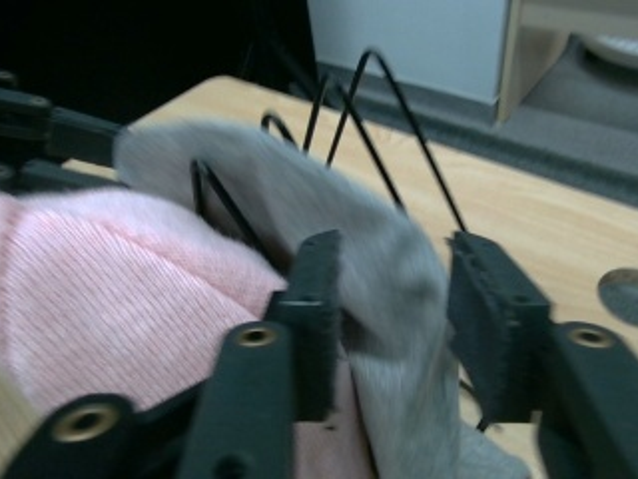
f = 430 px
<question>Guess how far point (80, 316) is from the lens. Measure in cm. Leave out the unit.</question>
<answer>10.9</answer>
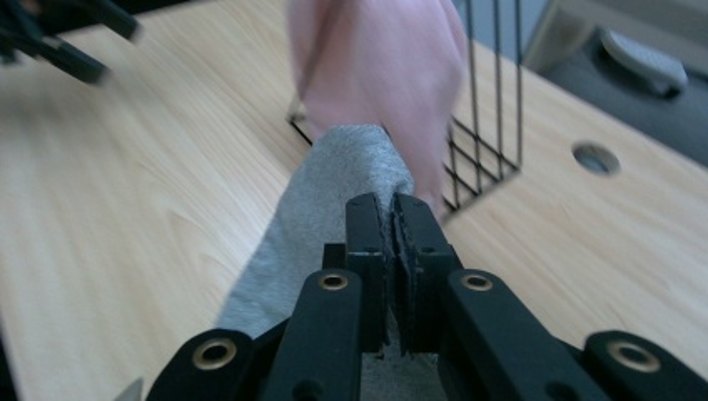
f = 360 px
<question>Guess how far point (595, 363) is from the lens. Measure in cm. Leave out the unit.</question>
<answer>5.3</answer>
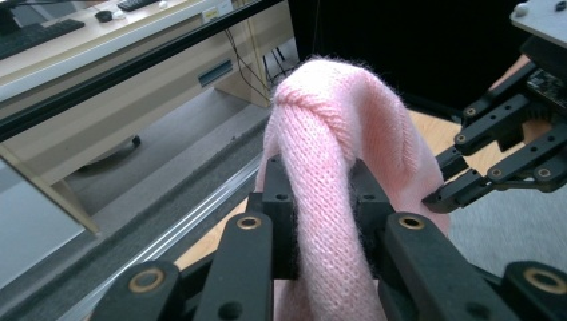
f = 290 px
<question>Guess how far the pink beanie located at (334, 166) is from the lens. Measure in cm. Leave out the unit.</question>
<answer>8.6</answer>
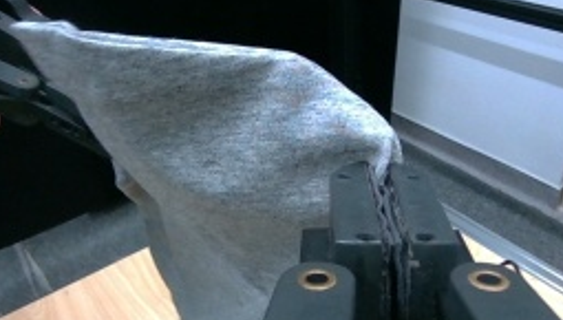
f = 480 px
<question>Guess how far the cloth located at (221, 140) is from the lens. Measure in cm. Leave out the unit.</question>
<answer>14.4</answer>
